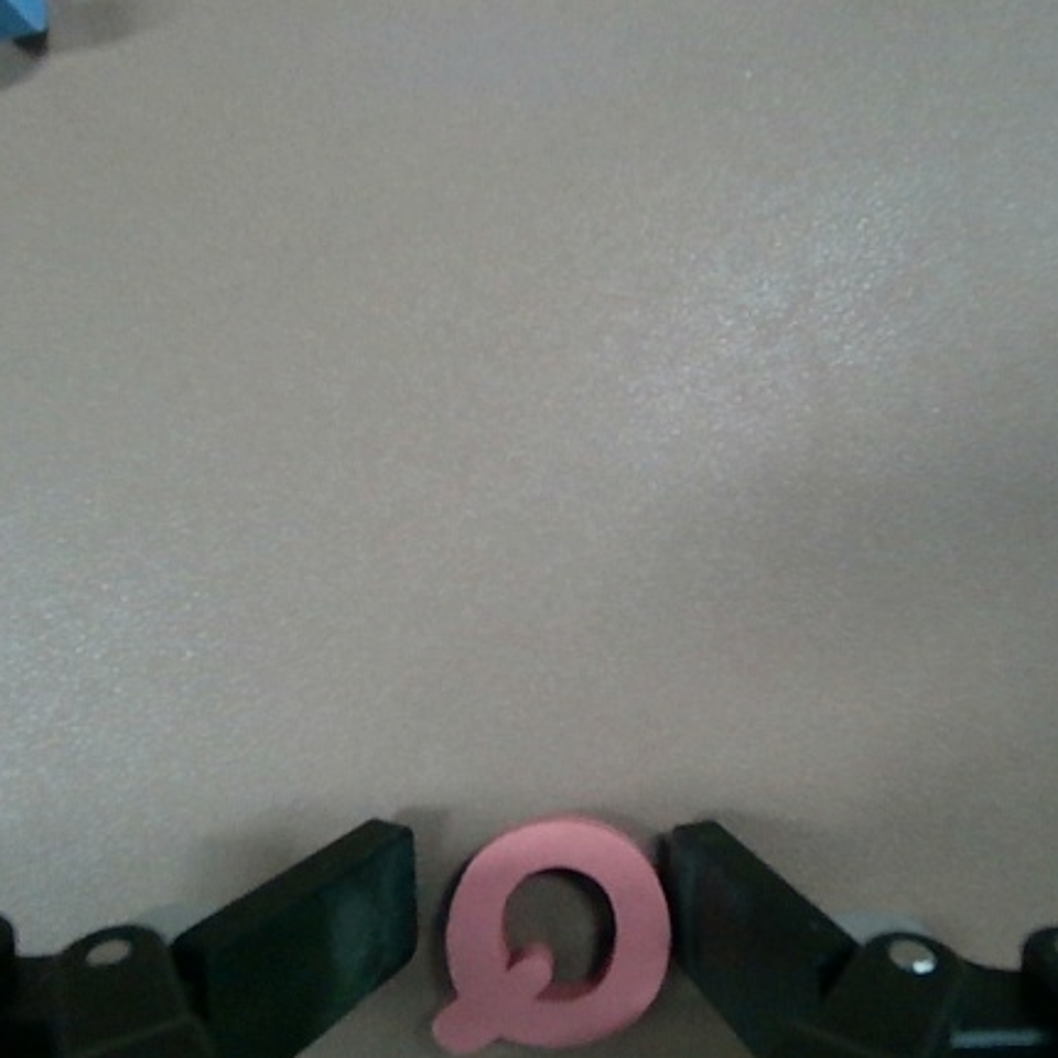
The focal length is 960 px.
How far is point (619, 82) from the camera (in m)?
0.157
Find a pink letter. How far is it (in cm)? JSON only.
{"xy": [509, 992], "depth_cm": 13.7}
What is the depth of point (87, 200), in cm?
15.2
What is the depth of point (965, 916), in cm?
14.5
